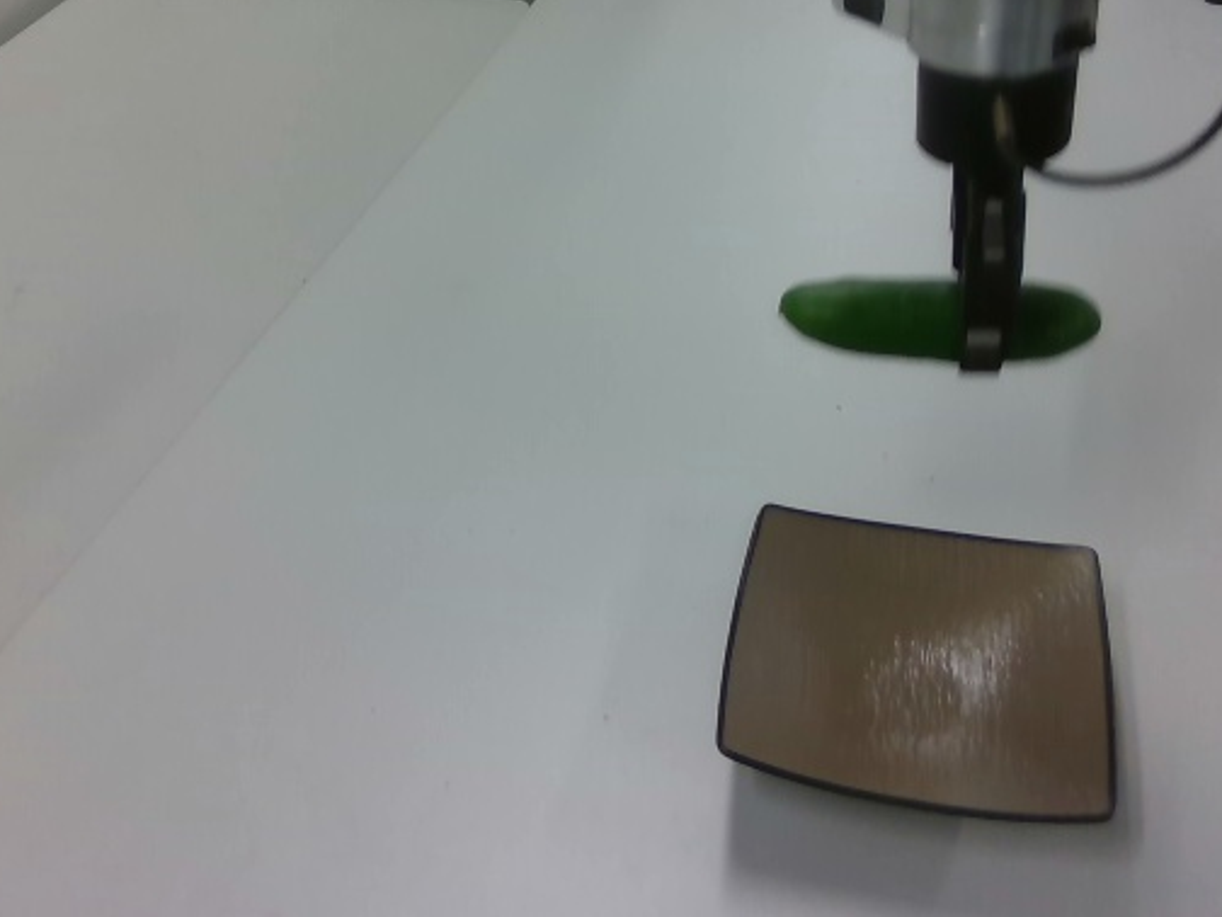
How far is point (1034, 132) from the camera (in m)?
0.713
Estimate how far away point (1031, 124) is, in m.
0.711
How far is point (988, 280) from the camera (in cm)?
73.1
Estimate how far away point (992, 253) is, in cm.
71.9
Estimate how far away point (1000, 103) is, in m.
0.714
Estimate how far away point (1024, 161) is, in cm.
72.0
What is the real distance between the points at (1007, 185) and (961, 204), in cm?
3.4
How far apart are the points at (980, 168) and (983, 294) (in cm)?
6.3
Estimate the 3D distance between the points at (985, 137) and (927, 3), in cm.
7.2
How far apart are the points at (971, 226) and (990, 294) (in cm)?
3.6
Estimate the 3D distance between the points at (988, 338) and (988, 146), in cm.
11.5
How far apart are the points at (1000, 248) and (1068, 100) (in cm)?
7.9
